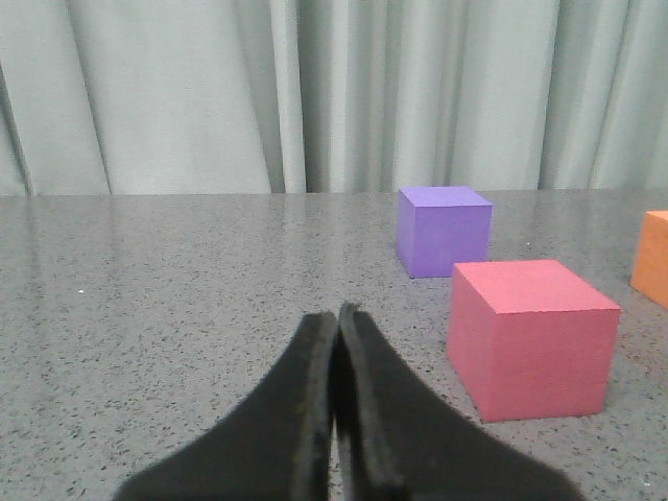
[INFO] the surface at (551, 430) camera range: 24.2 cm
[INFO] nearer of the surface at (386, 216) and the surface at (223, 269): the surface at (223, 269)
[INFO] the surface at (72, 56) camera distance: 58.3 cm
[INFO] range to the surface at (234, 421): 7.2 cm
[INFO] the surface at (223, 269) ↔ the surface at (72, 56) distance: 34.7 cm
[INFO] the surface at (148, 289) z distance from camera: 38.5 cm
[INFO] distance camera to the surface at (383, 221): 54.3 cm
